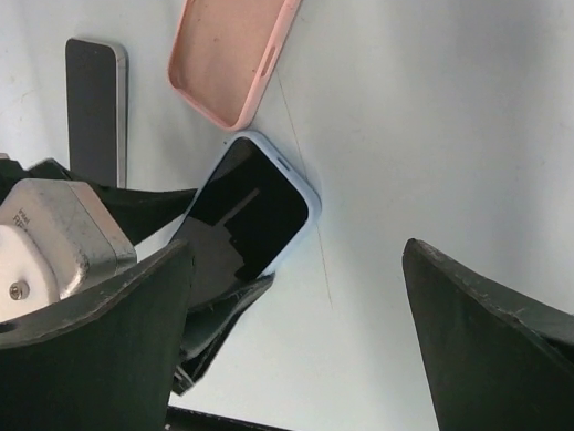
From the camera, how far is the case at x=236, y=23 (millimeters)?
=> 264 mm.
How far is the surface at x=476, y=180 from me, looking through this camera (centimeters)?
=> 20.9 cm.
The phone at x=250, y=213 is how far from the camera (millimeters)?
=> 284 mm.
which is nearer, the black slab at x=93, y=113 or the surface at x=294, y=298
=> The surface at x=294, y=298.
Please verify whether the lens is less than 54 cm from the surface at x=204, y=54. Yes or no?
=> Yes.
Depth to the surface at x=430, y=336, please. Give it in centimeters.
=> 12.1 cm.
